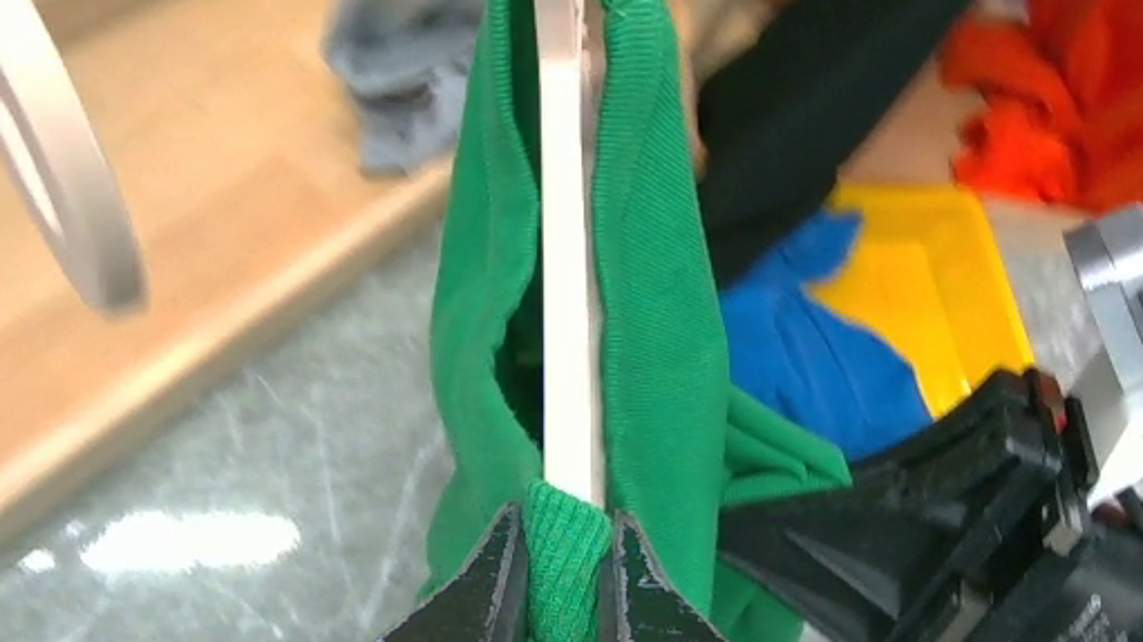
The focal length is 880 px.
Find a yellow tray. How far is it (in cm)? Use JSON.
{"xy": [922, 280], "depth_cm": 74.0}
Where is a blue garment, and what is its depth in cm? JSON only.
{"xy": [804, 361], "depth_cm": 62.9}
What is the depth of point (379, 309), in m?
0.56
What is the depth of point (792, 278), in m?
0.66
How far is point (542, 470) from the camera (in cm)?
13.9
